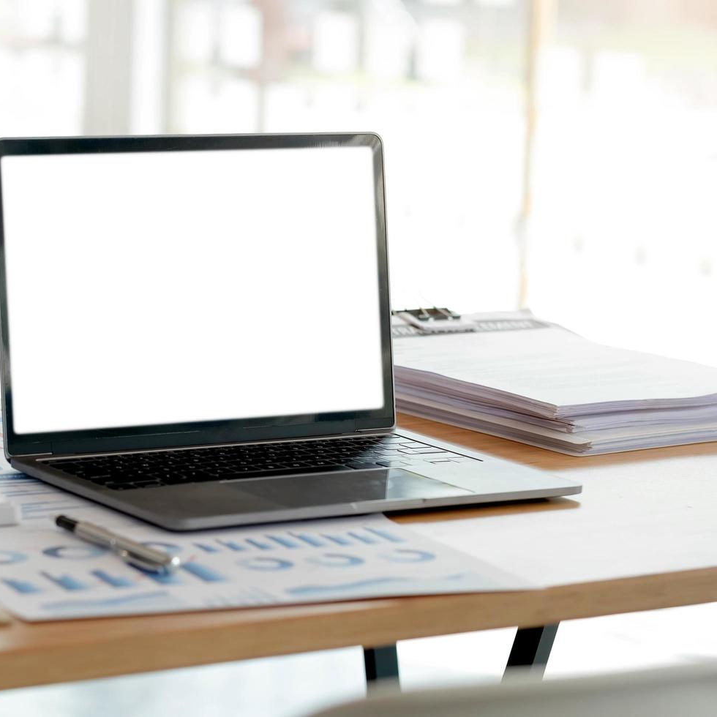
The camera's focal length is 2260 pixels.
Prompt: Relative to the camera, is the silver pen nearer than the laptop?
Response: yes

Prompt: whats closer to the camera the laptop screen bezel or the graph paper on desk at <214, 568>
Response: the graph paper on desk

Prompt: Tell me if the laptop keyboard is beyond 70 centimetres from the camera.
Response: yes

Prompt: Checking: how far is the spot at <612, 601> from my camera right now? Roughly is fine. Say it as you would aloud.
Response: one hundred fourteen centimetres

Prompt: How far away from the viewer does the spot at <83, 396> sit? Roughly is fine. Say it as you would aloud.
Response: one hundred thirty-two centimetres

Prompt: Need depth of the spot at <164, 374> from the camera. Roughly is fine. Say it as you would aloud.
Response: one hundred thirty-five centimetres

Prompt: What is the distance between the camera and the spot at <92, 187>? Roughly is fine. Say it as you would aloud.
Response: one hundred thirty-four centimetres

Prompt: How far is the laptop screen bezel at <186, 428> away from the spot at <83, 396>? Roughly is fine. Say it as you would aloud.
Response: seven centimetres

